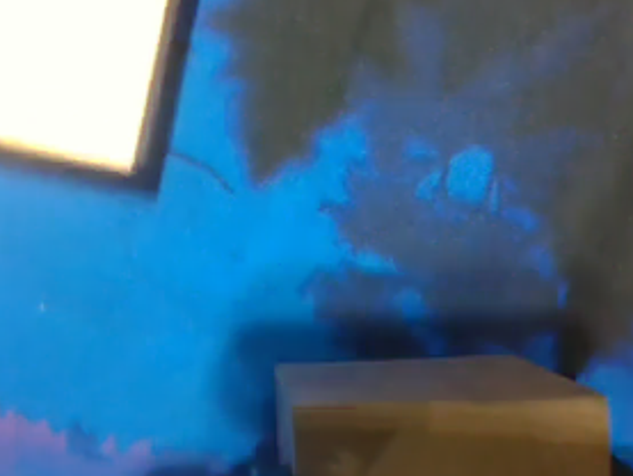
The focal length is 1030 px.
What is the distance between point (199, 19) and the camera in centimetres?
26.4

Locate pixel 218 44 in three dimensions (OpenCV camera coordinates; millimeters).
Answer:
(-25, -50, 265)

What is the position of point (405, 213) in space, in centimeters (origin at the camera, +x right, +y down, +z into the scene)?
(2.3, -0.6, 27.4)

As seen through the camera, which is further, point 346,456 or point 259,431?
point 259,431

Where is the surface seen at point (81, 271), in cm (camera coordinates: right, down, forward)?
(-6.1, 0.9, 26.5)

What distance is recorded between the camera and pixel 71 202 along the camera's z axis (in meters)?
0.263

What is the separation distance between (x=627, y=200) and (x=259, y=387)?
0.110 m

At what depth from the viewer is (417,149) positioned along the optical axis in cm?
27.3

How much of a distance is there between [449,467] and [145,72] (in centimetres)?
9.7

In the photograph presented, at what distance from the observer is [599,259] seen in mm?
280

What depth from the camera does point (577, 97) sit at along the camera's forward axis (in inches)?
10.90

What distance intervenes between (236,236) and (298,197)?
0.063 feet

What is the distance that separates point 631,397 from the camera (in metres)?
0.284

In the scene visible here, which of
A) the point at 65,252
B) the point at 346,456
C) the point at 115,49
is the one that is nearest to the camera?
the point at 346,456

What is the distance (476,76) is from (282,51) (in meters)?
0.051

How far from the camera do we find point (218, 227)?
26.8 cm

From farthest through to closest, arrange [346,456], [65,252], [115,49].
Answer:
[65,252], [115,49], [346,456]

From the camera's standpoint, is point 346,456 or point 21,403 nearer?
point 346,456

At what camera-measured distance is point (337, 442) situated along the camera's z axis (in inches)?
7.29

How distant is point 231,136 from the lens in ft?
0.876

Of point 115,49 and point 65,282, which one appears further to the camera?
point 65,282

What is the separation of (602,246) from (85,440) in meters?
0.146
